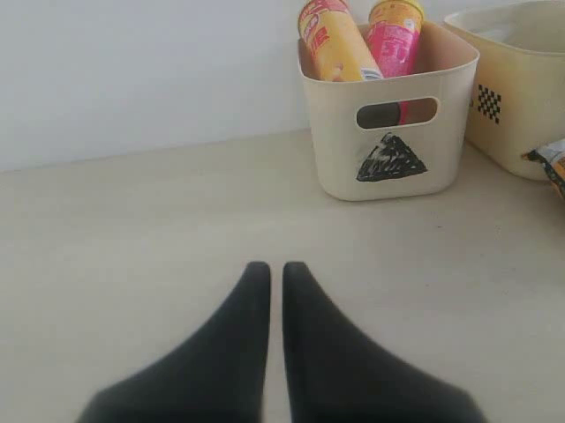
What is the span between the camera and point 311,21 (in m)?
0.540

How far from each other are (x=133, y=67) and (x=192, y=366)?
0.613m

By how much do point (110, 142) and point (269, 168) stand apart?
0.266m

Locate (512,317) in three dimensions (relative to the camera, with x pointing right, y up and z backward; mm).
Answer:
(174, -94, -329)

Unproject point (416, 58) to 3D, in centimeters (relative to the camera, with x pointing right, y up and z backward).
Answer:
(17.2, 16.8, -55.1)

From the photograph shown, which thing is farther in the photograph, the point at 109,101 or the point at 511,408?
the point at 109,101

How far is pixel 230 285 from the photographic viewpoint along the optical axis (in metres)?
0.400

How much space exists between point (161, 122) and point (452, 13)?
1.443 ft

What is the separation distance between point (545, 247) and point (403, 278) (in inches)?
5.21

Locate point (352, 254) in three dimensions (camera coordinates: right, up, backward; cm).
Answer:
(6.9, -5.9, -41.5)

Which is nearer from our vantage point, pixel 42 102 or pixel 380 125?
pixel 380 125

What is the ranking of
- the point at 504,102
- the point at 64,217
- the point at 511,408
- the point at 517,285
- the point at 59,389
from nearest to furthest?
the point at 511,408 → the point at 59,389 → the point at 517,285 → the point at 504,102 → the point at 64,217

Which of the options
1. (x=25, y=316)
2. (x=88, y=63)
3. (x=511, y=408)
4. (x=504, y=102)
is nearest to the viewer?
(x=511, y=408)

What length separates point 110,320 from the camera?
1.251 feet

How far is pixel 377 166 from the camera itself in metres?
0.457

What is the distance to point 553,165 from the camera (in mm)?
417

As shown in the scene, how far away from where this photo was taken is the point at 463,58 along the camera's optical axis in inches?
17.78

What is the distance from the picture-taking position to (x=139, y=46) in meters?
0.596

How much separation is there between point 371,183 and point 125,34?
1.259 feet

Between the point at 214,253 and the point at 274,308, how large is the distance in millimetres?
339

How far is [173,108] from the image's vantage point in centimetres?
65.1

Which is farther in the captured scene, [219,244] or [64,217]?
[64,217]

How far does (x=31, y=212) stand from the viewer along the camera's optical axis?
22.51 inches
